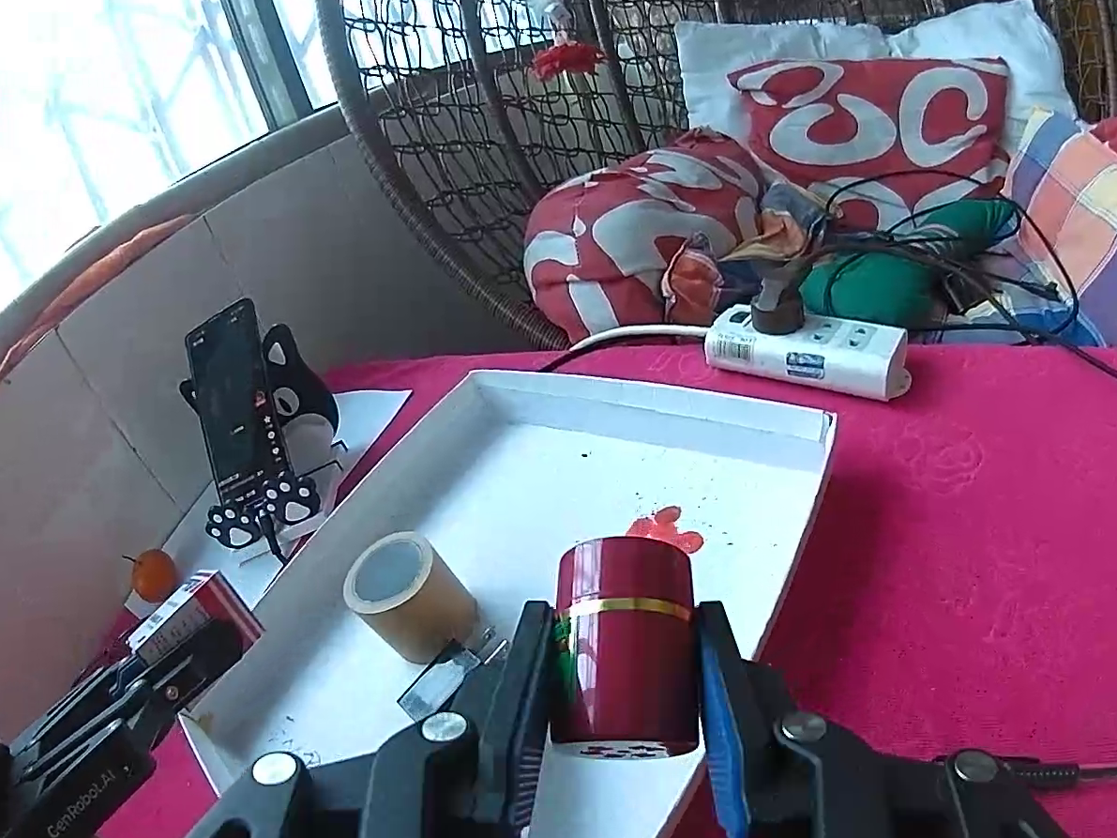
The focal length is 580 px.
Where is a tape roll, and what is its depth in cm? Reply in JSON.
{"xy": [407, 598], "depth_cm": 24.1}
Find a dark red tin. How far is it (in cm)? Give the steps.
Location: (623, 638)
Edges: (567, 639), (694, 639)
Apparent size = 694 - 567 = 127 px
Actual size ~ 2.3 cm
Distance = focal length * actual size / apparent size = 580 * 2.3 / 127 = 10.5 cm
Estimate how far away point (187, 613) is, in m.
0.16
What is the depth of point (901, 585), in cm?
23.3
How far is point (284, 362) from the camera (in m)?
0.39
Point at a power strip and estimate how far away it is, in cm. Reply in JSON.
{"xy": [806, 349], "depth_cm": 32.9}
